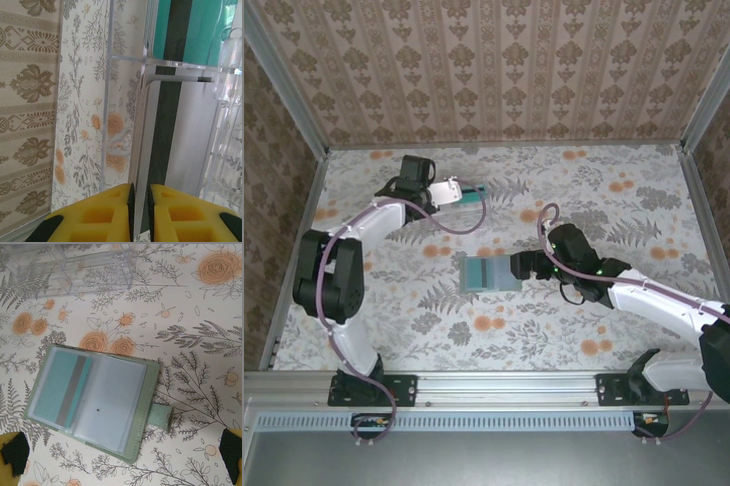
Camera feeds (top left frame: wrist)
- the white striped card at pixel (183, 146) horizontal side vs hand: right
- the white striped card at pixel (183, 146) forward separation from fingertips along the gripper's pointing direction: 1.4 in
